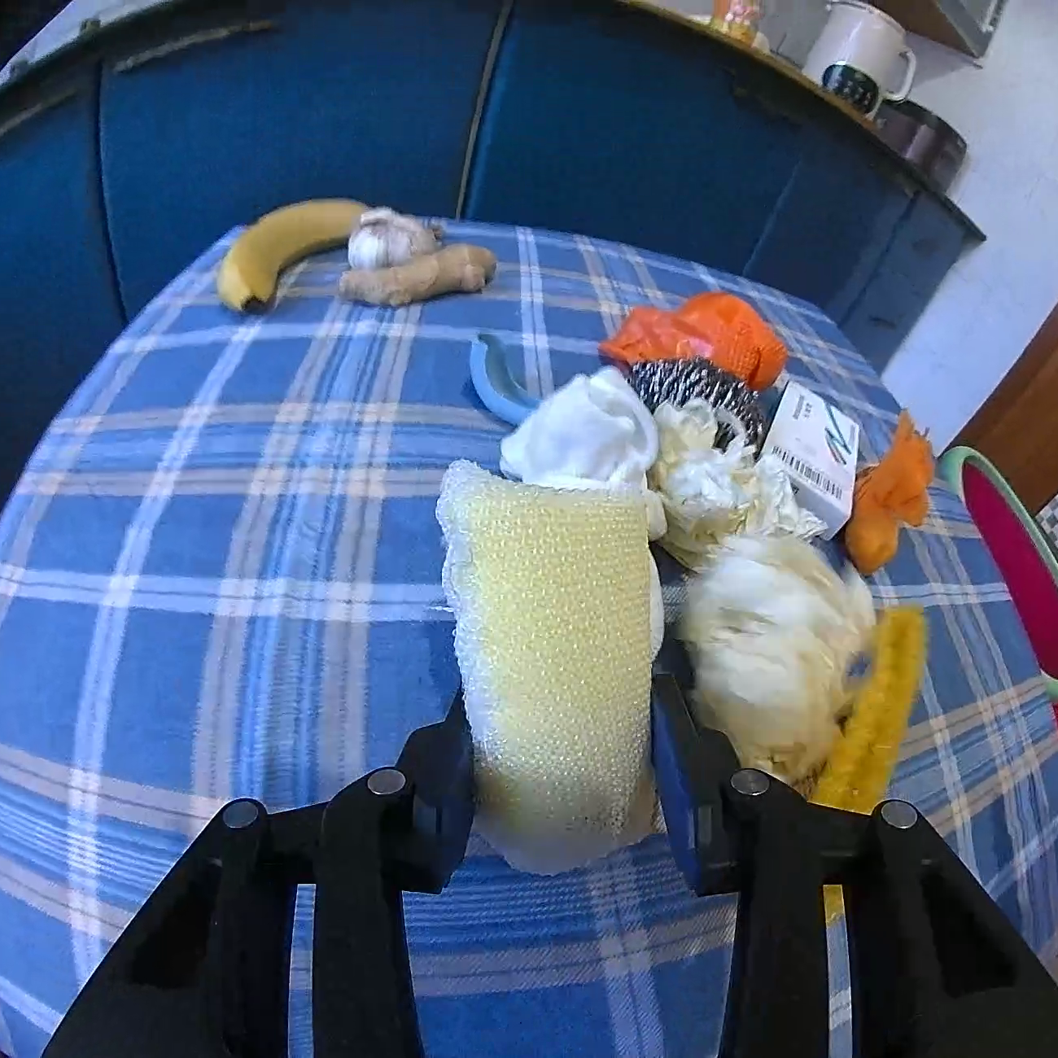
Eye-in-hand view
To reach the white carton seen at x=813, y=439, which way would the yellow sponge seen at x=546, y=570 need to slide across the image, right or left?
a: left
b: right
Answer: b
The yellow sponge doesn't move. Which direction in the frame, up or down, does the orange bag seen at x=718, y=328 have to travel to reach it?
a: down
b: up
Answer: a
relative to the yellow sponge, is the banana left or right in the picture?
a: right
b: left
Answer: b
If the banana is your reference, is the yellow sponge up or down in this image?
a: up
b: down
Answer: b
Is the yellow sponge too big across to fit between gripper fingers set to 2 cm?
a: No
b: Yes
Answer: b
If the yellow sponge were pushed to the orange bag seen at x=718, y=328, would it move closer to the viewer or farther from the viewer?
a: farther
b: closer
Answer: a
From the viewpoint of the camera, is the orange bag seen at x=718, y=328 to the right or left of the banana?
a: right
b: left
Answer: a
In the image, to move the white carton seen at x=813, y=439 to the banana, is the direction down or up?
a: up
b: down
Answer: a
